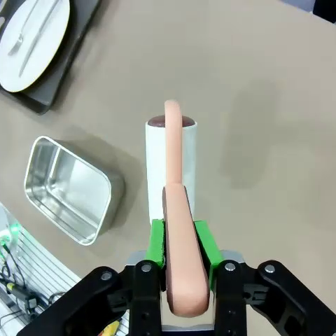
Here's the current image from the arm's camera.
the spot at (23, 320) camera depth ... 30.1 inches.
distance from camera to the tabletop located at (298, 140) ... 12.2 inches.
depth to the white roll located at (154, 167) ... 8.1 inches.
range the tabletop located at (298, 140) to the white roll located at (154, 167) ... 8.5 inches.
